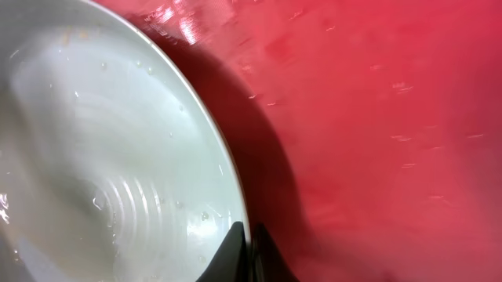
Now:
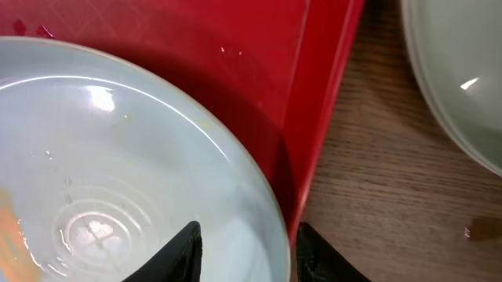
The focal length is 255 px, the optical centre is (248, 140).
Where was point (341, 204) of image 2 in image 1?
out of view
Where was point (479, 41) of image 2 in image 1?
out of view
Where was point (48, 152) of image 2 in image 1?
out of view
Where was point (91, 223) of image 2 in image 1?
out of view
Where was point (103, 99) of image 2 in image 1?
out of view
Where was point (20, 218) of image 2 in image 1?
out of view
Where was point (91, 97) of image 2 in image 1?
out of view
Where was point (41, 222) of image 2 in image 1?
out of view
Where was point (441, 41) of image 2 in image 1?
out of view
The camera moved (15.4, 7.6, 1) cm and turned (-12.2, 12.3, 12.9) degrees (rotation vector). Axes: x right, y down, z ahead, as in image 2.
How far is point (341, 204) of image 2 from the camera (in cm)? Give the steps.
Match in image 1: out of view, so can't triangulate
Depth by eye ≈ 12.5 cm
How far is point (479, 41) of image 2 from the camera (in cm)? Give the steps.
Match in image 1: out of view, so can't triangulate
Depth by eye ≈ 9.0 cm
